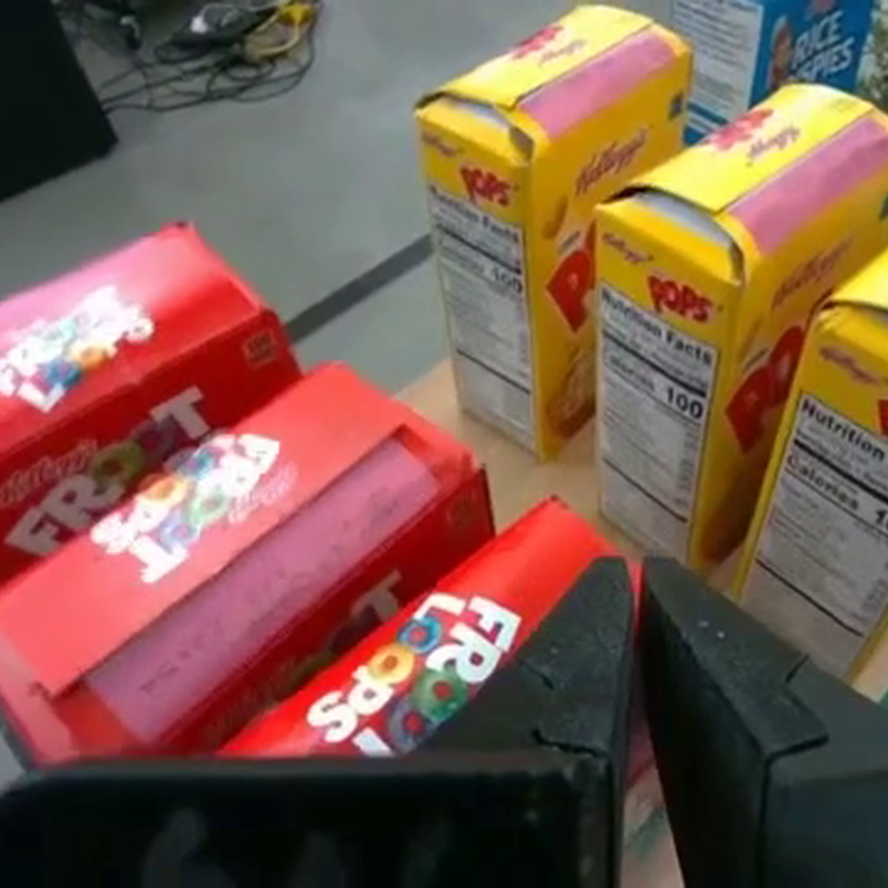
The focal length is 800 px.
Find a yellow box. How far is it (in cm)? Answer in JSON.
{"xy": [756, 220], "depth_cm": 16.3}
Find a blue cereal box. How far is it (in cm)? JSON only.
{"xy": [770, 45], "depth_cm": 25.9}
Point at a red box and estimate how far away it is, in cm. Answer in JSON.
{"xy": [312, 519], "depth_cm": 12.2}
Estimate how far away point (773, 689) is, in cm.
6.9
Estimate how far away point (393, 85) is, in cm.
241.5
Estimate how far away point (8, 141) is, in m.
2.01
